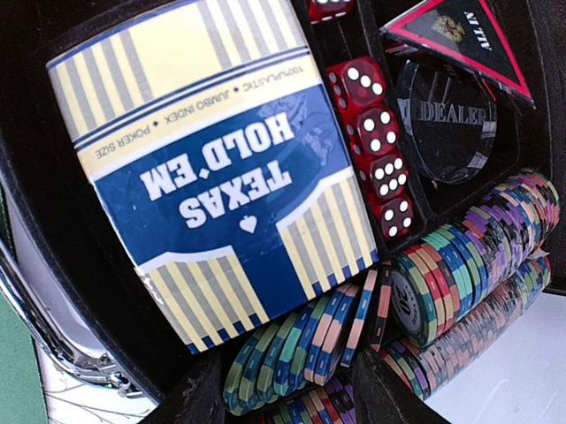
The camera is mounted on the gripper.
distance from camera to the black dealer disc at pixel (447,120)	10.6 centimetres
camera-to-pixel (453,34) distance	8.4 centimetres
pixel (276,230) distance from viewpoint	7.8 centimetres
